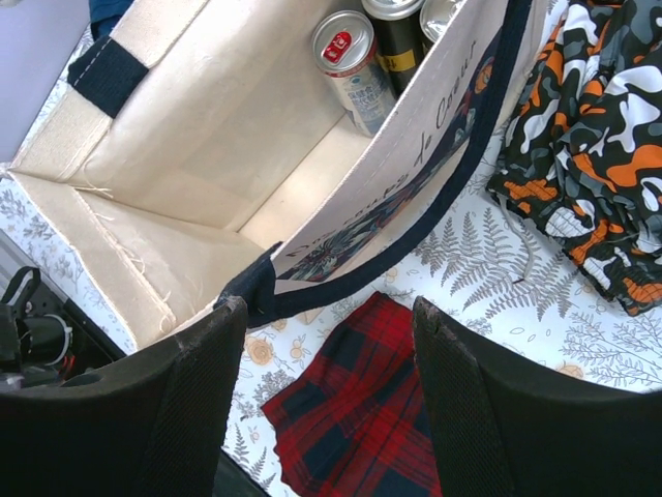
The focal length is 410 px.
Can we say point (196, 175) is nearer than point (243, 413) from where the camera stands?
Yes

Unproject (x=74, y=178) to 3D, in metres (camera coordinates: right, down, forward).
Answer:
(-0.159, -0.046, 0.250)

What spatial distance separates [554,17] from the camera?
393mm

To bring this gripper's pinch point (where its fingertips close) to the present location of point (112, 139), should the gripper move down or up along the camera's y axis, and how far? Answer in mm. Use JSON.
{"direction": "up", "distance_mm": 90}

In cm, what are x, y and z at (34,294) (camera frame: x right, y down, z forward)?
(-41.2, 5.8, 55.8)

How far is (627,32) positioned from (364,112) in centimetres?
22.2

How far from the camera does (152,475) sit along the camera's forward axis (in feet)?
0.24

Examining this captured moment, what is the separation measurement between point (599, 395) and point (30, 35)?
81.5 cm

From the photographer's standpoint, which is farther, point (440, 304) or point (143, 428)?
point (440, 304)

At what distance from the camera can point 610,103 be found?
1.058ft

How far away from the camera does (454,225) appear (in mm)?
402

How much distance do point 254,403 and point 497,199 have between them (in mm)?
330

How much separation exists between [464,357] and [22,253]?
69.1cm

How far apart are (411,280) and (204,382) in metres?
0.33

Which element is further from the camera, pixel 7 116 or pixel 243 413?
pixel 7 116

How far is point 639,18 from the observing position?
327mm

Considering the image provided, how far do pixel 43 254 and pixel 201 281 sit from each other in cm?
43.6

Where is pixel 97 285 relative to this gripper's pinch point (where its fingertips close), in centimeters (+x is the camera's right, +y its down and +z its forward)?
(-11.8, -0.3, 5.7)

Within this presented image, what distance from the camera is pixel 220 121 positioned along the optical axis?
1.022 ft

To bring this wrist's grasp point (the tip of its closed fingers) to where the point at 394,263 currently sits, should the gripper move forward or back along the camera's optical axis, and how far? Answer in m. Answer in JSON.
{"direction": "forward", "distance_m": 0.124}

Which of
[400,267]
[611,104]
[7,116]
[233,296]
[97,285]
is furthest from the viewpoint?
[7,116]

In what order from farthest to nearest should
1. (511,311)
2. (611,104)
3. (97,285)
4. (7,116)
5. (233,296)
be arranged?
1. (7,116)
2. (511,311)
3. (611,104)
4. (97,285)
5. (233,296)

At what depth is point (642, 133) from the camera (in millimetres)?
335

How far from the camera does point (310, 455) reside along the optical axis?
13.65 inches

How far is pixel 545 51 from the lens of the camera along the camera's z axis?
0.38m

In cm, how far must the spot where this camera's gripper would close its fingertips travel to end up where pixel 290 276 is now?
5.2

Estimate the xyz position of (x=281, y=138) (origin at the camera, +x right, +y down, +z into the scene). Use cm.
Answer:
(-4.9, -11.3, 40.0)
